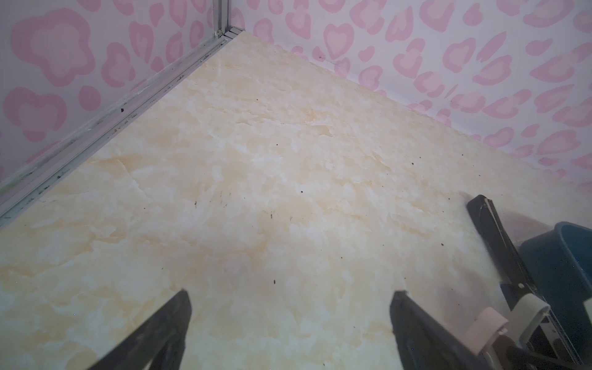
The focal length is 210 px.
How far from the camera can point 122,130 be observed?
282mm

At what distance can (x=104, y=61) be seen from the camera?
31.6 centimetres

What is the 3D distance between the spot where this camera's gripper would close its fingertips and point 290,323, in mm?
147

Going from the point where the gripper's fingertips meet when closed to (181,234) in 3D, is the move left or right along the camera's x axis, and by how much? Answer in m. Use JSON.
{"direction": "left", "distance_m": 0.119}

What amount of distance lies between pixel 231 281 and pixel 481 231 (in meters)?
0.412

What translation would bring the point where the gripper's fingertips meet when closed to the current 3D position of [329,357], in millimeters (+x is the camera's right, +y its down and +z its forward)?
(42, 111, 114)

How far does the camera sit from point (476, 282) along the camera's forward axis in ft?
0.991

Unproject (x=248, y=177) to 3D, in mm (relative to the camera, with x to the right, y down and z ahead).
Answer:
(-57, -9, 295)

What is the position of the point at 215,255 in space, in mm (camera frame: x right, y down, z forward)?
(-81, 74, 230)

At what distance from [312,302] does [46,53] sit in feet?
1.376

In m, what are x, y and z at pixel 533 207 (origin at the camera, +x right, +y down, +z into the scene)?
(0.524, 0.045, 0.442)

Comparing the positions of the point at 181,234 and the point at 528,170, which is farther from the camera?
the point at 528,170

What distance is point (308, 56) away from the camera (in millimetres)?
549

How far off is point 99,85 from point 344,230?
1.401 ft

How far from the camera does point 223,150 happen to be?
309mm

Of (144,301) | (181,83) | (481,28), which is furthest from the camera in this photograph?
(481,28)

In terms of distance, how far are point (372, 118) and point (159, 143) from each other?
0.413 meters

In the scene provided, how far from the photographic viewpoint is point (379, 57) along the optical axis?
1.664ft

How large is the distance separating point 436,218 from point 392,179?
92 mm

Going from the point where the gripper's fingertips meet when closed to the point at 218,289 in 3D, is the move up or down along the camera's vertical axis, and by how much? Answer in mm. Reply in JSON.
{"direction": "down", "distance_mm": 50}

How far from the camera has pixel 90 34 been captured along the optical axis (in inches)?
11.26

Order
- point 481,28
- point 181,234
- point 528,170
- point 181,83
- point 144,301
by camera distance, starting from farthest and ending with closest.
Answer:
point 528,170 > point 481,28 > point 181,83 > point 181,234 > point 144,301

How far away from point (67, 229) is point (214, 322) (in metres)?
0.171

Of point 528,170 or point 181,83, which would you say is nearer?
point 181,83

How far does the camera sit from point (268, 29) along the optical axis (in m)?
0.535

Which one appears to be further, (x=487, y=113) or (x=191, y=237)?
(x=487, y=113)

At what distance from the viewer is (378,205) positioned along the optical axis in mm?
331
